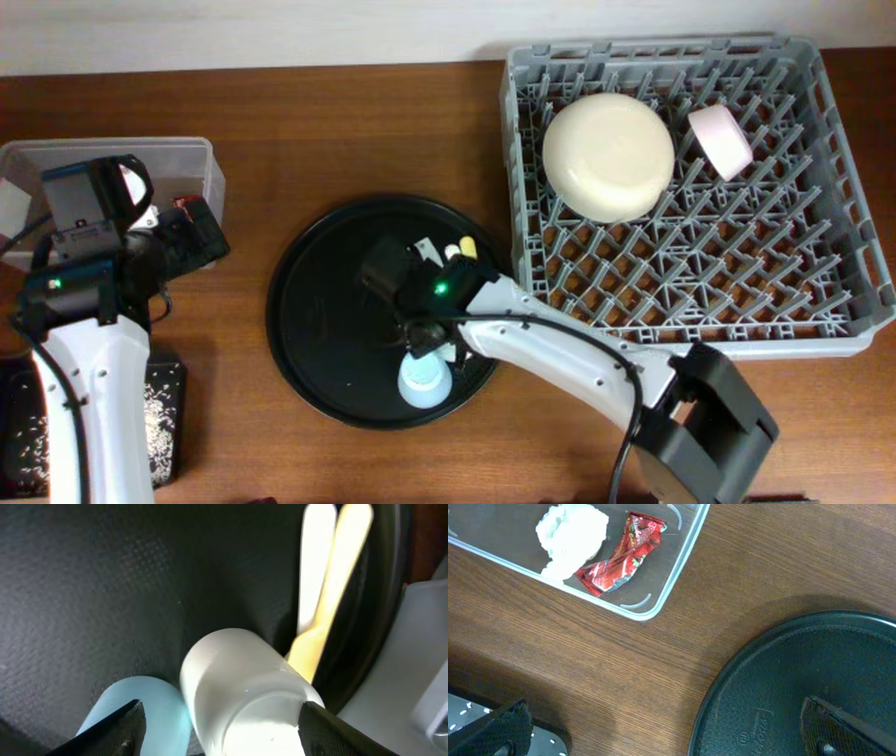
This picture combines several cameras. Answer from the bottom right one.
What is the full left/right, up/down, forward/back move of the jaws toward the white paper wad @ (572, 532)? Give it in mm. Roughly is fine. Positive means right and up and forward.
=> [-106, +18, +245]
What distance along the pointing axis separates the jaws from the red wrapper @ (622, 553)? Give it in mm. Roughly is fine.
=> 233
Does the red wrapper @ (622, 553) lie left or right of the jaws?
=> left
